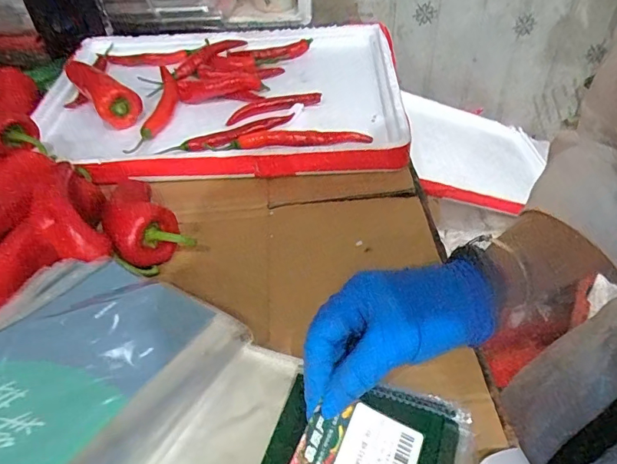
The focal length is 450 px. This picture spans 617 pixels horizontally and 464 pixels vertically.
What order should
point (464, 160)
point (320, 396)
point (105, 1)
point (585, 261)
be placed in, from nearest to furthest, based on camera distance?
point (320, 396) → point (585, 261) → point (105, 1) → point (464, 160)

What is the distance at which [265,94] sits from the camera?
554mm

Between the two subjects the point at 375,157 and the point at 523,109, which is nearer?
the point at 375,157

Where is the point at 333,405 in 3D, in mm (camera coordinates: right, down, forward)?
(15, 103, 268)

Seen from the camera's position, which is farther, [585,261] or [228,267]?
[228,267]

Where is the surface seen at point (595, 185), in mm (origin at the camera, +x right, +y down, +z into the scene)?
(198, -32, 312)

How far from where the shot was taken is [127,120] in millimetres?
524

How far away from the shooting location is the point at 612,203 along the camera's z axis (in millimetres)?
300

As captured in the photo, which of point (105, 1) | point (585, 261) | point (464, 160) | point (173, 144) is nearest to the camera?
point (585, 261)

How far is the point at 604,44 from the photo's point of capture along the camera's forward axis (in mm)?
968

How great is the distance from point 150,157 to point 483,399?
1.228 ft

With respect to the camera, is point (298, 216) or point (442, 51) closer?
point (298, 216)

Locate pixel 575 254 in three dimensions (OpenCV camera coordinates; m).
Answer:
(0.176, 0.015, 0.297)

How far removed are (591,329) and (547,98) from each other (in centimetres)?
76.4

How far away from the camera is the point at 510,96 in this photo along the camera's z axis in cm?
104.8

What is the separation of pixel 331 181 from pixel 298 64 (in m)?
0.227

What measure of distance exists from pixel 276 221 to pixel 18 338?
23.2cm

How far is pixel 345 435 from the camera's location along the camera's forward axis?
0.895 ft

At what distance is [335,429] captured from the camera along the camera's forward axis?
0.271 metres

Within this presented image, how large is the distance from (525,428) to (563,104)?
827 millimetres

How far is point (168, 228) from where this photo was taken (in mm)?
401

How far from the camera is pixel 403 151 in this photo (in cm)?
45.4

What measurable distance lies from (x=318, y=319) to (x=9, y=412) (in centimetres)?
17.7
